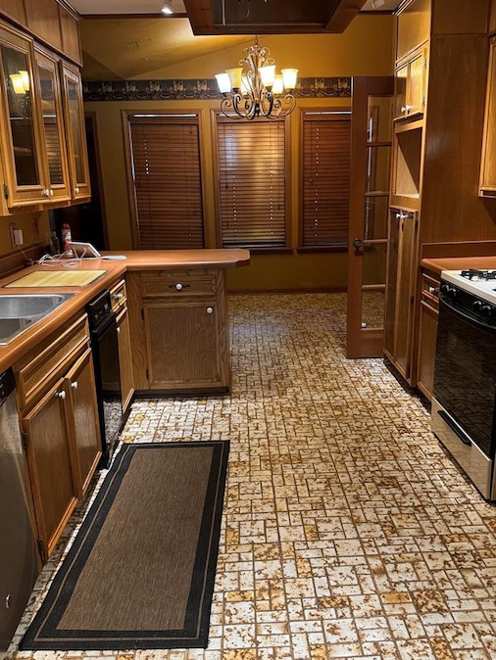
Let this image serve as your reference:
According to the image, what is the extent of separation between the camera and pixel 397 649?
1.75 metres

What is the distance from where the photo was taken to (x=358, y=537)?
231 cm

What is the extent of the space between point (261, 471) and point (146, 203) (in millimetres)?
4517

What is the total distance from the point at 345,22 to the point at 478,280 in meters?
1.59

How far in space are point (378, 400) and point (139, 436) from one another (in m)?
1.57

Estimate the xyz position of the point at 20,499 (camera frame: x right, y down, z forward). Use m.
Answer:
(-0.74, 0.55, 1.83)

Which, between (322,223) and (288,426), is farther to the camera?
(322,223)

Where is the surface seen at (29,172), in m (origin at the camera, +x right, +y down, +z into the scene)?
(-1.08, -0.78, 2.80)

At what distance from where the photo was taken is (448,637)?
5.86 feet

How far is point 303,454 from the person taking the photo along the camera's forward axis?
9.91 feet

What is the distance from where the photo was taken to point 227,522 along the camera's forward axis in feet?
8.05

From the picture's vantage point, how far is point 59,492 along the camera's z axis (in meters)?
2.22

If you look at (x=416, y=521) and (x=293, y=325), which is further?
(x=293, y=325)

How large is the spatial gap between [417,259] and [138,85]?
4211mm

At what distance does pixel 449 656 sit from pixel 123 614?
109cm

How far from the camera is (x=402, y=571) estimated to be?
210 cm

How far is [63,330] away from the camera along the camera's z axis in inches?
91.0

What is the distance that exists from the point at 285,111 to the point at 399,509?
196 inches

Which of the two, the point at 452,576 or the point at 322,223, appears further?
the point at 322,223

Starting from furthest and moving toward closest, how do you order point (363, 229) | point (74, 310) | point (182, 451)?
1. point (363, 229)
2. point (182, 451)
3. point (74, 310)

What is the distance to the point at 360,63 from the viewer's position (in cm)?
616

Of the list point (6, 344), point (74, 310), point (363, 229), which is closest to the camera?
point (6, 344)

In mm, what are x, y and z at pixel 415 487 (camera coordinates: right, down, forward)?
(810, 762, 2667)
